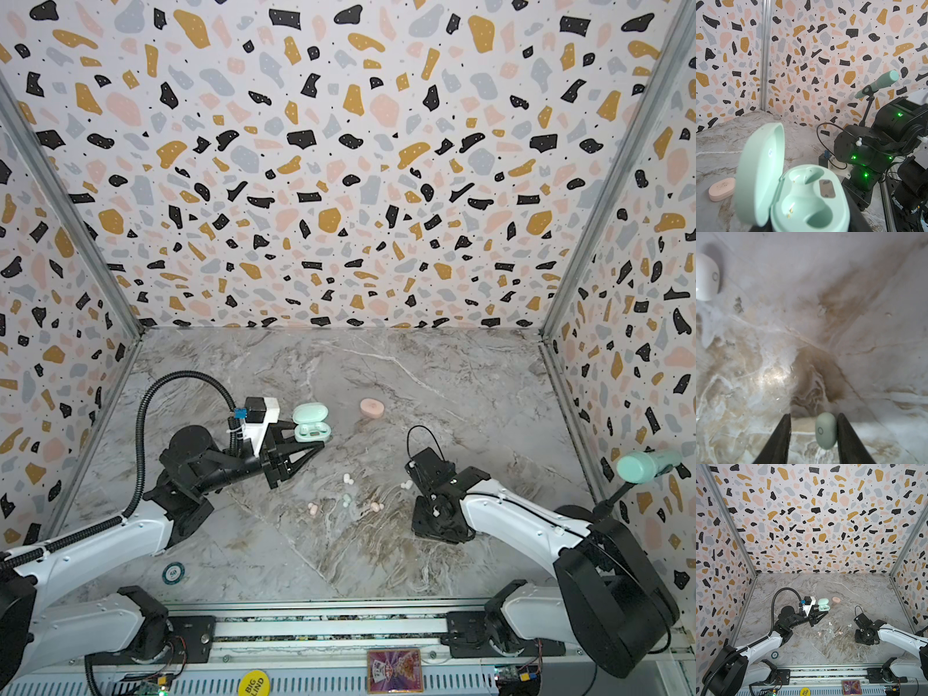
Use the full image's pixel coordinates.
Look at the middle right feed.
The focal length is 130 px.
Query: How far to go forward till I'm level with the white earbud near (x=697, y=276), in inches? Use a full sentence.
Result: In the gripper's forward direction, the gap from the tips to the white earbud near (x=697, y=276) measures 0.4 in.
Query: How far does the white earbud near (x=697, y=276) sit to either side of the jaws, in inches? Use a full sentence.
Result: The off-center distance of the white earbud near (x=697, y=276) from the gripper centerline is 2.2 in left.
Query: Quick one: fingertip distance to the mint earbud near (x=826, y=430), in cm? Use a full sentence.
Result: The Euclidean distance from the gripper fingertips to the mint earbud near (x=826, y=430) is 1.1 cm.
